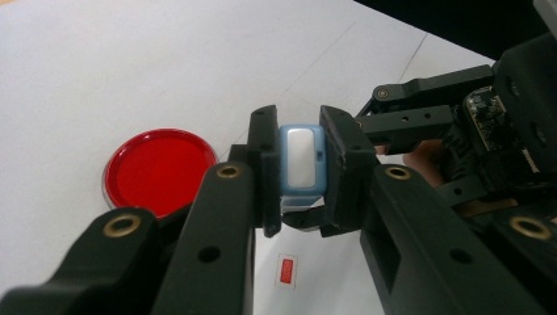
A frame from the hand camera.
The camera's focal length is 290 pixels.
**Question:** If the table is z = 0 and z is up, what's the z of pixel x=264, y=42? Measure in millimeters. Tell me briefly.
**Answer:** It's 0 mm up.

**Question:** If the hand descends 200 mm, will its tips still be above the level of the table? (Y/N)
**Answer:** N

